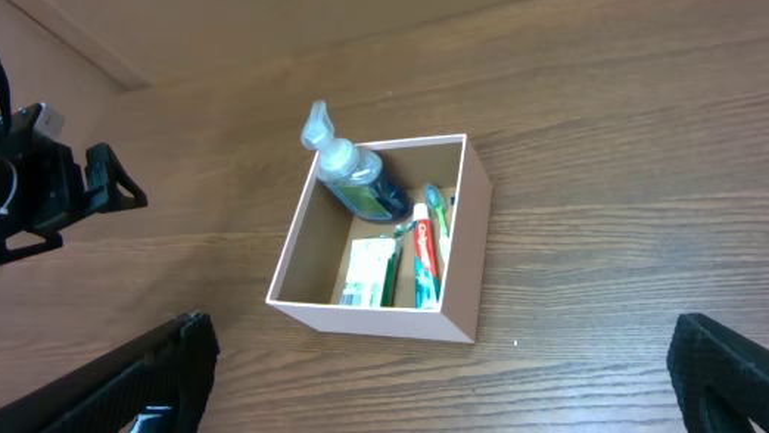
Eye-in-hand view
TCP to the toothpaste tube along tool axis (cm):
35.9
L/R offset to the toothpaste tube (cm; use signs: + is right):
-1.0
